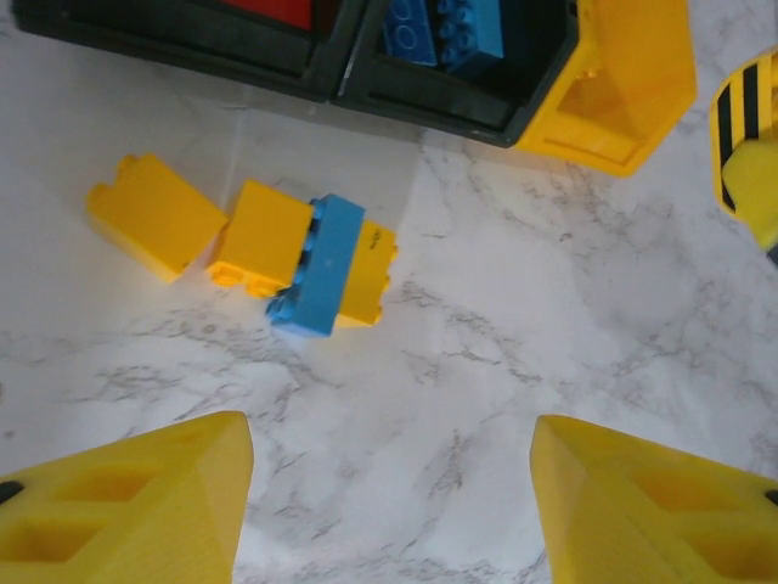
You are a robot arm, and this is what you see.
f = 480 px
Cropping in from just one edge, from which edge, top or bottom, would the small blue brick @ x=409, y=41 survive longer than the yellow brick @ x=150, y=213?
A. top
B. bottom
B. bottom
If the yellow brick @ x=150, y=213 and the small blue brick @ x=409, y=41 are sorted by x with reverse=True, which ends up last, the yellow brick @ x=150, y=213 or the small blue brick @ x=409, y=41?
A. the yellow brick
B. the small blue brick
A. the yellow brick
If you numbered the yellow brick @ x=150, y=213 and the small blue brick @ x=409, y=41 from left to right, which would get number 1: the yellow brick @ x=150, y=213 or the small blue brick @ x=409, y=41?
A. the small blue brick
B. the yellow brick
B. the yellow brick
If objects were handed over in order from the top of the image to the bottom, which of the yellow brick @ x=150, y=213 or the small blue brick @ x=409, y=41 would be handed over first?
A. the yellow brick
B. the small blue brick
B. the small blue brick
